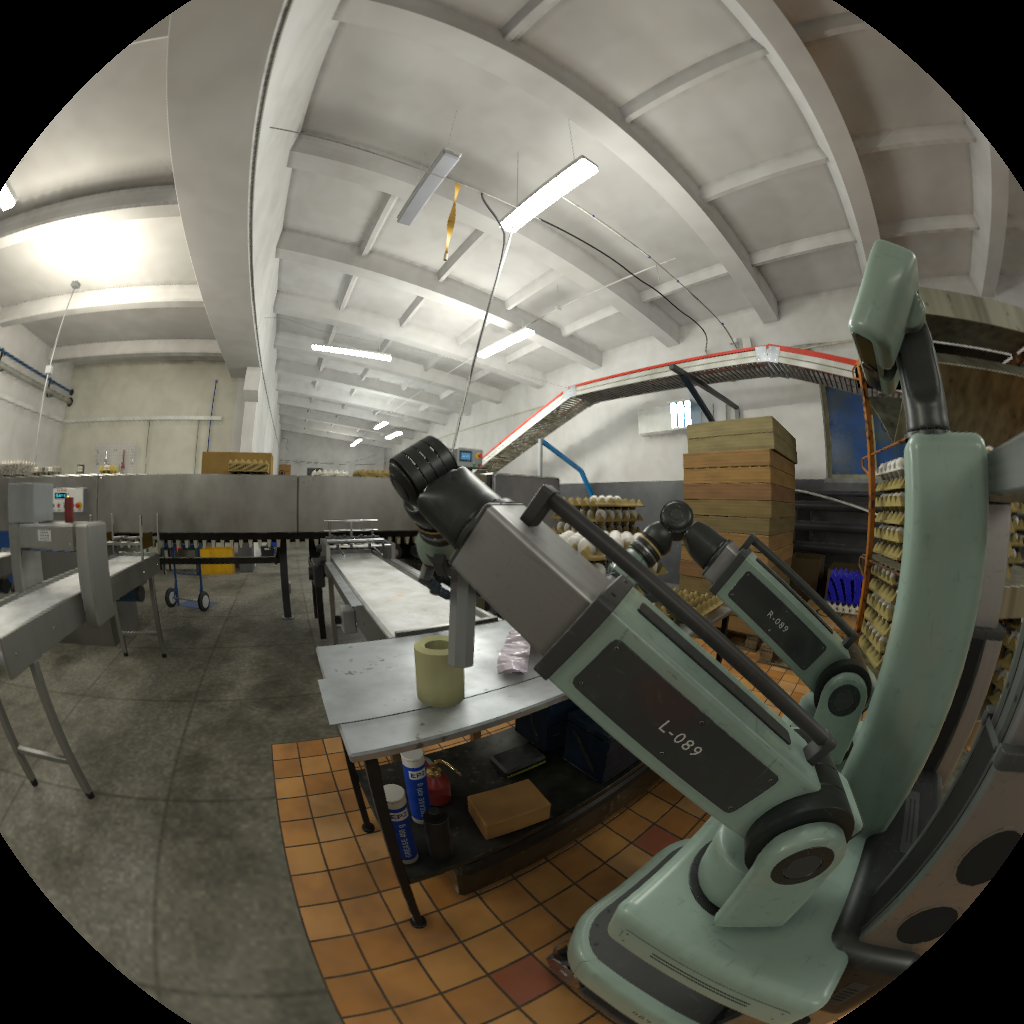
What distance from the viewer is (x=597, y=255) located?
3.305 meters

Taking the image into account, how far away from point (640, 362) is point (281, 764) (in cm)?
598.9

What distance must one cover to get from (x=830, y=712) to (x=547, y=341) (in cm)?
555.5

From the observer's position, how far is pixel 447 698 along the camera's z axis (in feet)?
1.974

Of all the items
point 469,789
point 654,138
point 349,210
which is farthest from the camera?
point 349,210

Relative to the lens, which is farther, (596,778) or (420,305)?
(420,305)

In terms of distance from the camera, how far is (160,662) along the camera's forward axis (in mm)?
1453

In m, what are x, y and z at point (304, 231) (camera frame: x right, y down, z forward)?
(-2.418, -3.268, 2.860)

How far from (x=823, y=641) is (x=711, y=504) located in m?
2.400

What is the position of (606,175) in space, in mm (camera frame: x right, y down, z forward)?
(823, -2932, 2135)

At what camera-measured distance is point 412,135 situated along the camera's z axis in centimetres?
177.6

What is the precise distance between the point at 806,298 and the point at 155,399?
9079mm

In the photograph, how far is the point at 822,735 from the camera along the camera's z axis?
7.33 inches

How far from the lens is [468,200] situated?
2476mm

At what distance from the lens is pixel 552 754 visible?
993 mm

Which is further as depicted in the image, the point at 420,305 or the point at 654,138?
the point at 420,305

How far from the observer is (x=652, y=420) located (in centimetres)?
476.6

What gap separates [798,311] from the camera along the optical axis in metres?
2.941

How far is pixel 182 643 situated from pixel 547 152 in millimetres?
4845

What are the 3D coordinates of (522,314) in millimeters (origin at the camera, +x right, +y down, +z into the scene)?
(151, -2837, 4709)

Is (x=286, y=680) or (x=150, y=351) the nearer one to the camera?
(x=286, y=680)

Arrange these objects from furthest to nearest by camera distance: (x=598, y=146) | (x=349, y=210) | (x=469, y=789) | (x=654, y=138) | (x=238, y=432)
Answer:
(x=238, y=432)
(x=349, y=210)
(x=598, y=146)
(x=654, y=138)
(x=469, y=789)

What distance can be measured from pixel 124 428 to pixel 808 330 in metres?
9.462
